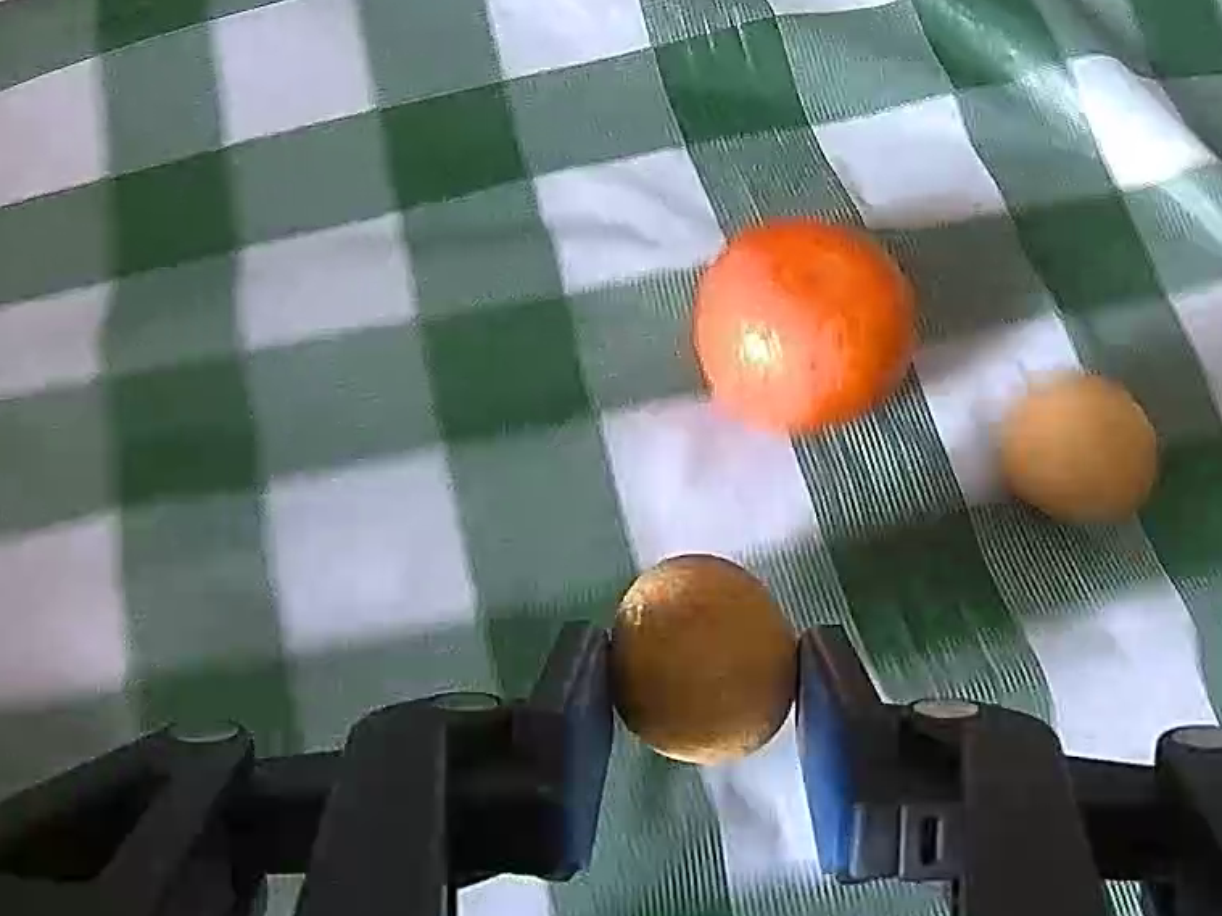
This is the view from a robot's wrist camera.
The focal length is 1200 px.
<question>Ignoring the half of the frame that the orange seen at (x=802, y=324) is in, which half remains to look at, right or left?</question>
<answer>left</answer>
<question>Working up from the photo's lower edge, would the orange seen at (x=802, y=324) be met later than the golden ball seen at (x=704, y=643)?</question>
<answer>yes</answer>
